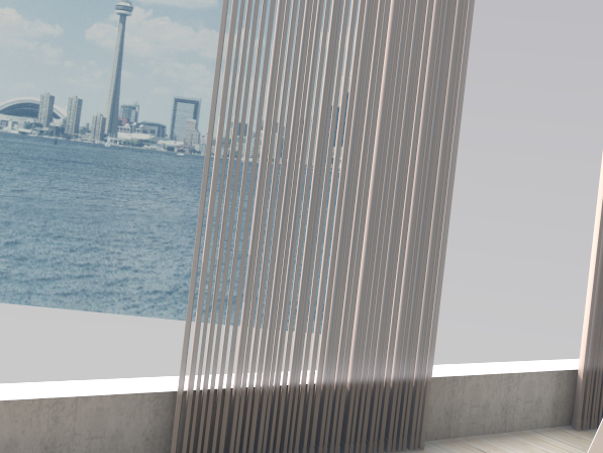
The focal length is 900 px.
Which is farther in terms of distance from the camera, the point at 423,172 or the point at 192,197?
the point at 192,197

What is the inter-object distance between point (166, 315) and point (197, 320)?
30.3 meters

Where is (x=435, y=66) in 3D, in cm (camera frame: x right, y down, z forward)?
(52, -62, 341)

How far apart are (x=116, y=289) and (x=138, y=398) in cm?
3033

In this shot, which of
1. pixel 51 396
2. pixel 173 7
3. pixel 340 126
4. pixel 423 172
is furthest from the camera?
pixel 173 7

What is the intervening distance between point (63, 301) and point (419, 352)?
30443 millimetres

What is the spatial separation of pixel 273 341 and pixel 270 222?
1.35ft

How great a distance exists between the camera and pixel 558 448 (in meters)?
3.80

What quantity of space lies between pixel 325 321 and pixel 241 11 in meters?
1.14

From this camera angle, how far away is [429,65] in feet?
11.2

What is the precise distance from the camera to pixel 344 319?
3311 mm

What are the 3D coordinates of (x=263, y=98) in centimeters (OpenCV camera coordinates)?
(-13, -43, 300)

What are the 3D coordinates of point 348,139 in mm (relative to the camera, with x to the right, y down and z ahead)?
(171, -316, 3216)

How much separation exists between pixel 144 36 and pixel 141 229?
6.90 metres

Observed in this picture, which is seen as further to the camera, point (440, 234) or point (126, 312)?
point (126, 312)

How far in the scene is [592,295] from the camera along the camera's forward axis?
407 centimetres

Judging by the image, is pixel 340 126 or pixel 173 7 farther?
pixel 173 7

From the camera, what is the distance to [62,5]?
104 feet

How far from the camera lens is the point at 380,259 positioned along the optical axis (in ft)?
11.0

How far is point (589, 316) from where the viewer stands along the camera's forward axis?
4.08 meters

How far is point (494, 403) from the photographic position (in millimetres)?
3901

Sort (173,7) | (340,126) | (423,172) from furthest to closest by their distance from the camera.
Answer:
(173,7)
(423,172)
(340,126)

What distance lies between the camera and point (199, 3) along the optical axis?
32.1 metres
